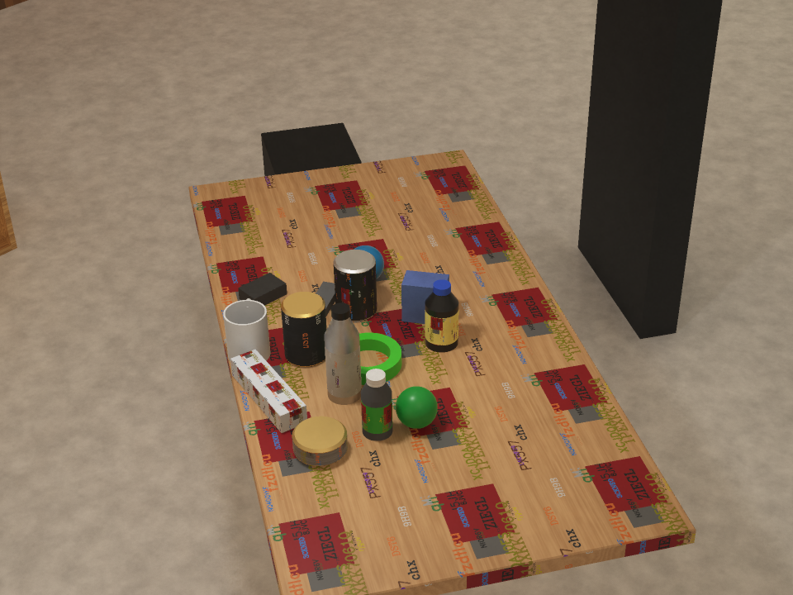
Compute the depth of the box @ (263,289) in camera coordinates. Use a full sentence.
The distance from the camera to the box @ (263,289) is 2.29 m.
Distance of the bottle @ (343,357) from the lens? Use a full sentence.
The bottle @ (343,357) has a depth from the camera of 2.00 m.
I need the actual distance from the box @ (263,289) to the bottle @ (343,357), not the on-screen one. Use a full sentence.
A straight line from the box @ (263,289) to the bottle @ (343,357) would be 0.34 m long.
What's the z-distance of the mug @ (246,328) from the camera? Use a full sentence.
The mug @ (246,328) has a depth from the camera of 2.10 m.
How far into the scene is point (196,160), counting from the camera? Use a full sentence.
From where the picture was taken, point (196,160) is about 4.24 m away.
